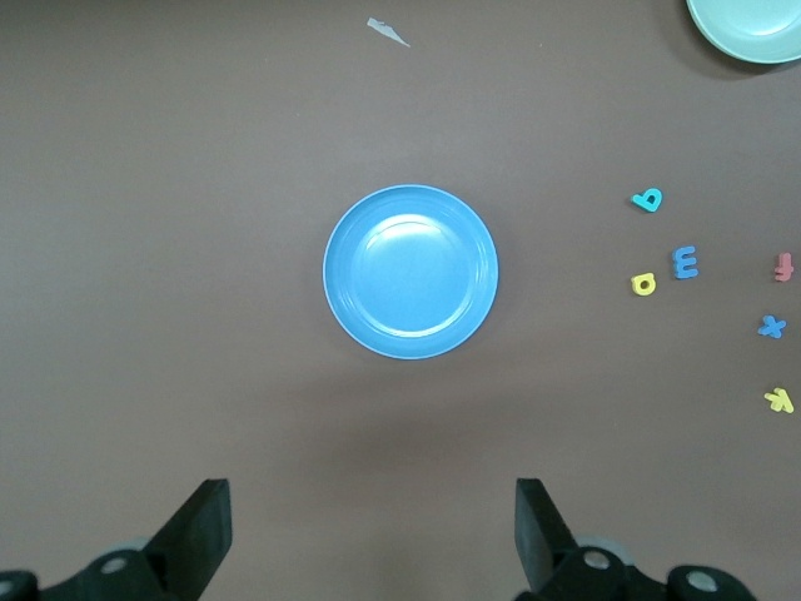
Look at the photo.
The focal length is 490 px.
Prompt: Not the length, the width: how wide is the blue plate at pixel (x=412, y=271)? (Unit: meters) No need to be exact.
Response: About 0.20 m, judging by the image.

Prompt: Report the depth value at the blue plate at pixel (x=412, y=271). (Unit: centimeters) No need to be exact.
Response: Depth: 57 cm.

